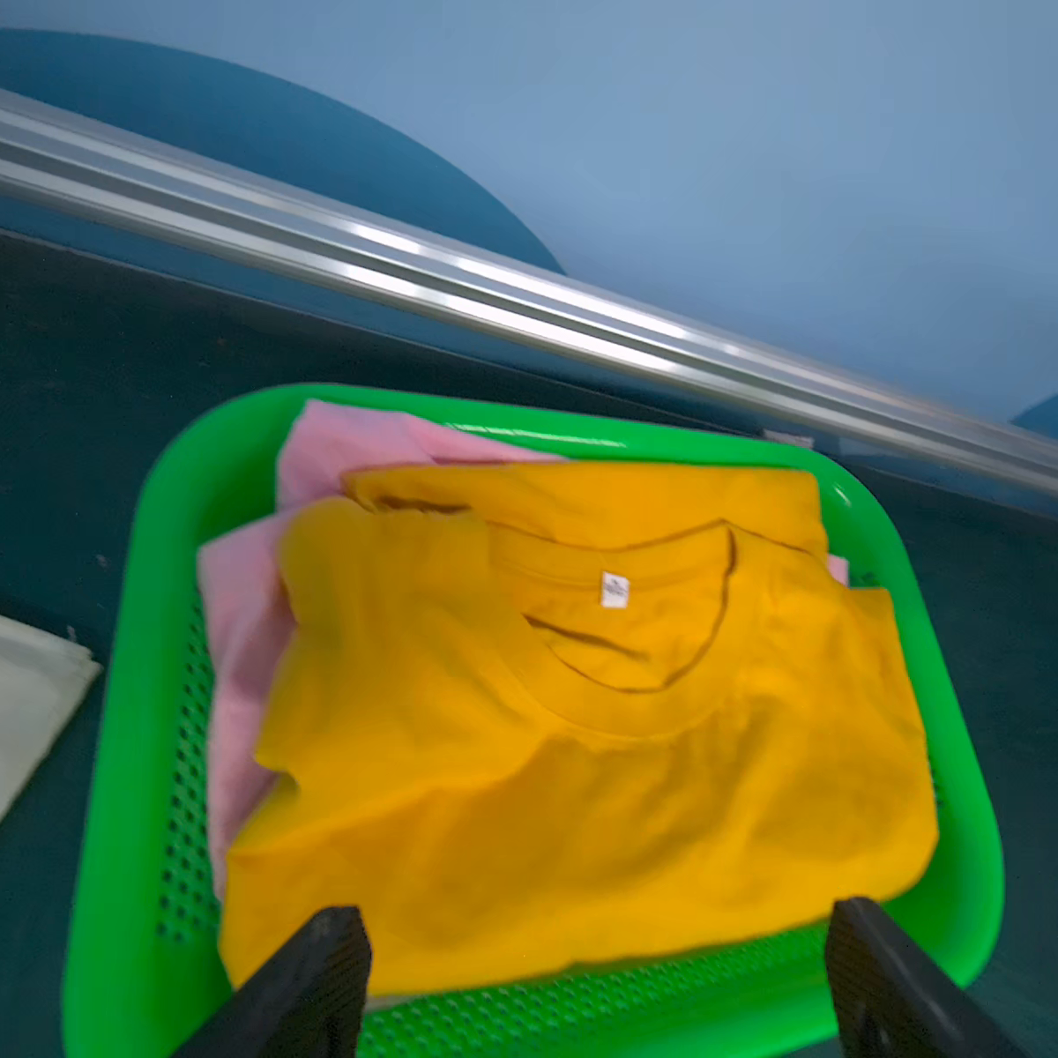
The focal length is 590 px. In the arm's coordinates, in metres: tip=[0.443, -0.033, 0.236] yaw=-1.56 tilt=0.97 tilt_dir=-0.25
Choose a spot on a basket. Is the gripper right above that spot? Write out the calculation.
Basket: at (744, 997)
Going straight down, the gripper lands at: (469, 872)
Offset right in the image ≈ 0.111 m
Offset up in the image ≈ -0.042 m
Image right, in the arm's axes = (cos(yaw), sin(yaw)) = (cos(-1.56), sin(-1.56)) = (0.011, -1.000)
Image up, in the arm's axes = (-sin(yaw), cos(yaw)) = (1.000, 0.011)
Move = offset right × image right + offset up × image up = 0.111 × (0.011, -1.000) + (-0.042) × (1.000, 0.011) = (-0.041, -0.111) m
Goal = tip + move = (0.443, -0.033) + (-0.041, -0.111) = (0.402, -0.144) m
Distance to move = √((-0.041)² + (-0.111)²) = 0.118 m
Lined up (within 0.02 m)? 0.118 ≥ 0.02, so no
